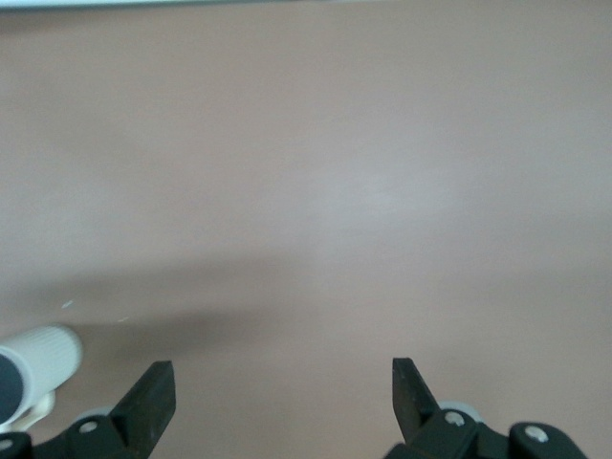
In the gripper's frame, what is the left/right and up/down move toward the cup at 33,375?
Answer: left by 27.8 cm and down by 11.9 cm
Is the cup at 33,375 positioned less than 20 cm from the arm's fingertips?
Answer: nope
